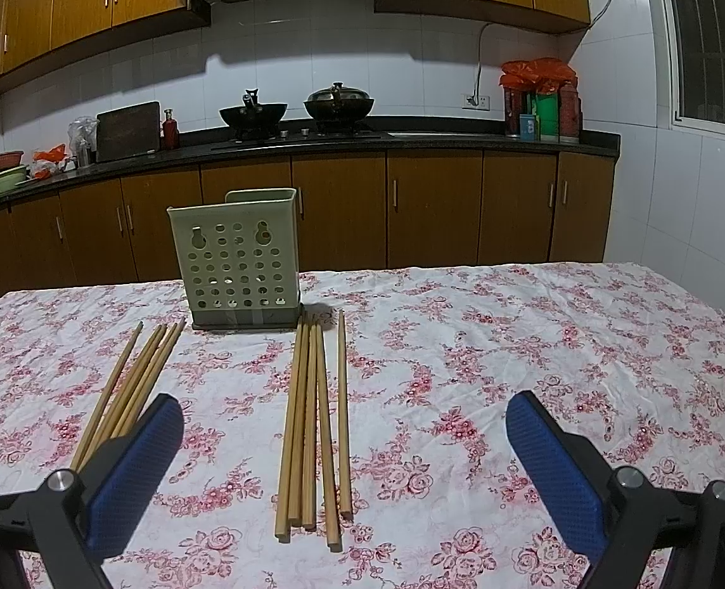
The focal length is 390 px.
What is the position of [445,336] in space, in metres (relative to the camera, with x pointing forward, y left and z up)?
(0.413, -0.090, -0.045)

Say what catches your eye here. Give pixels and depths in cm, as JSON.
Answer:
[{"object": "floral tablecloth", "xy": [540, 358], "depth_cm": 36.0}, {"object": "pale green perforated utensil holder", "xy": [239, 258], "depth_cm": 39.3}]

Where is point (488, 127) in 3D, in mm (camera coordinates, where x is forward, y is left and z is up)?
(2002, -730, 947)

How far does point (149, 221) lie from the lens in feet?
4.89

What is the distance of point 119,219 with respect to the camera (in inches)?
57.78

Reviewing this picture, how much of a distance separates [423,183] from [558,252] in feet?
2.57

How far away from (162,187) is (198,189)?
6.47 inches

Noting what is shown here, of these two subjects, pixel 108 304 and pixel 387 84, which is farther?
pixel 387 84

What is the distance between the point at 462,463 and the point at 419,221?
145.1 centimetres

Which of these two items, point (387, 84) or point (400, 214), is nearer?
point (400, 214)

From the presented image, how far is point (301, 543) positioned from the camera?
195 millimetres

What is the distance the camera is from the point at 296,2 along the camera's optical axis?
5.373 feet

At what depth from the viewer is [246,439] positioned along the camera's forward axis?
27.4 cm

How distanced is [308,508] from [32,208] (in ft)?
6.70

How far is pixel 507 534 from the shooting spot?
0.19 metres

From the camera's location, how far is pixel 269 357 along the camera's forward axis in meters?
0.38

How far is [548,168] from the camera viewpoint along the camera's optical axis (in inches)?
61.71

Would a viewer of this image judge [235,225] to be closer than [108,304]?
Yes
